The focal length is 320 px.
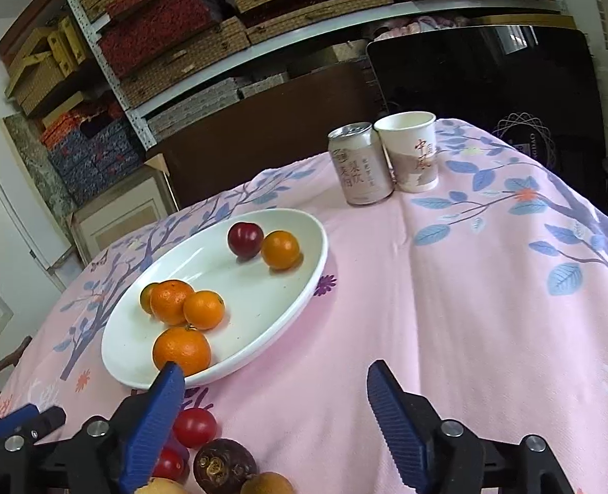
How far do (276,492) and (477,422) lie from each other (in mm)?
113

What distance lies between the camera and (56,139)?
1177 mm

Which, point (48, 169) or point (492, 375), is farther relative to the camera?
point (48, 169)

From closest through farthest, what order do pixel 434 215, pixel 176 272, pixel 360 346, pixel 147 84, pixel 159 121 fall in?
pixel 360 346 → pixel 434 215 → pixel 176 272 → pixel 147 84 → pixel 159 121

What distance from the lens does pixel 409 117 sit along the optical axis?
1.153 feet

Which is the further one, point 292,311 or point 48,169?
point 48,169

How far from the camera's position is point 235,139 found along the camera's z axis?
110.7 centimetres

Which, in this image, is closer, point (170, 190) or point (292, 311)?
point (292, 311)

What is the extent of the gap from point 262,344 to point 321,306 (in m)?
0.074

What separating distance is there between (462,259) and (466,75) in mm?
944

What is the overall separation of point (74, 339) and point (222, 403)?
32.7 centimetres

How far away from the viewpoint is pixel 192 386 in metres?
0.197

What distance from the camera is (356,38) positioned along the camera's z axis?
1038 millimetres

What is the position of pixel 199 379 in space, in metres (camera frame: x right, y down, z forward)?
(-0.069, 0.088, 0.190)

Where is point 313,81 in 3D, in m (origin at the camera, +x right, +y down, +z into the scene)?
(0.044, -0.581, 0.994)

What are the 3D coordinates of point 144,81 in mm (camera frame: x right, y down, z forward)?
(-589, -663, 990)

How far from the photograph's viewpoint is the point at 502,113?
0.886 meters

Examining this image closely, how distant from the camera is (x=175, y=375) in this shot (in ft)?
0.332

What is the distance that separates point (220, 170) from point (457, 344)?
1.121m

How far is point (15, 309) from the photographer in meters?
0.922

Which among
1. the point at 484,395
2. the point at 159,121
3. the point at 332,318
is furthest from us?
the point at 159,121

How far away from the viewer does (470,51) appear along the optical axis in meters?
0.796

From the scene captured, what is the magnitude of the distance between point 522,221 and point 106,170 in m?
1.568
